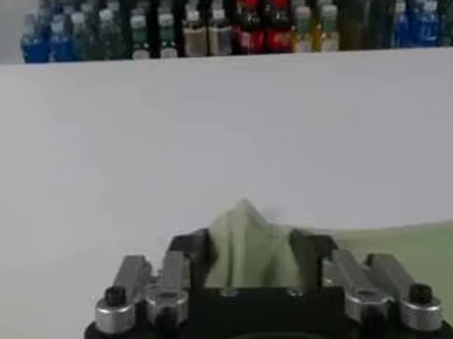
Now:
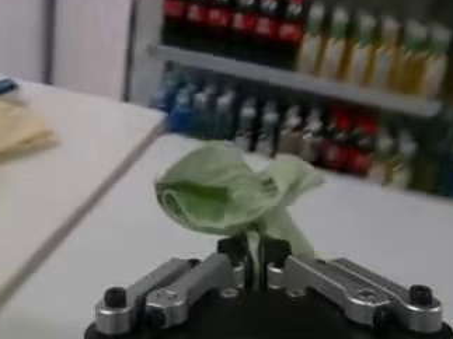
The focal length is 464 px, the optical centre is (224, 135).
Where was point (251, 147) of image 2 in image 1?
[155, 60]
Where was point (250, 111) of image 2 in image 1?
[139, 19]
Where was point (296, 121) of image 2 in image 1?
[197, 14]
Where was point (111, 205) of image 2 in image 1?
out of view
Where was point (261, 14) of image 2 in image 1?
out of view
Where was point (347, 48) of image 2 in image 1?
out of view
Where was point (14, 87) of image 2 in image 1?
out of view
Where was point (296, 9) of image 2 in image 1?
out of view
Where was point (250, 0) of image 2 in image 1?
out of view
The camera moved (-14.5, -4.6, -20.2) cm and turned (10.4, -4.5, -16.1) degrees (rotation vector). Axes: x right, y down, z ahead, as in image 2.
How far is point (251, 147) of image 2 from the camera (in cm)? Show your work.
Match in image 1: (155, 60)
Lens distortion: small
Without the rotation = (155, 60) rotated by (-10.4, 4.5, 16.1) degrees = (204, 133)
Parallax in x = 204 - 251 = -47 px
Pixels from centre = 204 - 224 = -20 px
Depth = (focal length * move right - pixels from centre * move ahead) / parallax = (464 * (-14.5) - (-20) * (-20.2)) / (-47) = (-6728 - 404) / (-47) = -7132 / (-47) = 151.7 cm
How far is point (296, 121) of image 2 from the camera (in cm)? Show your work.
Match in image 1: (197, 14)
Lens distortion: small
Without the rotation = (197, 14) rotated by (-10.4, 4.5, 16.1) degrees = (255, 102)
Parallax in x = 255 - 296 = -41 px
Pixels from centre = 255 - 224 = 31 px
Depth = (focal length * move right - pixels from centre * move ahead) / parallax = (464 * (-14.5) - 31 * (-20.2)) / (-41) = (-6728 - (-626.2)) / (-41) = -6101.8 / (-41) = 148.8 cm
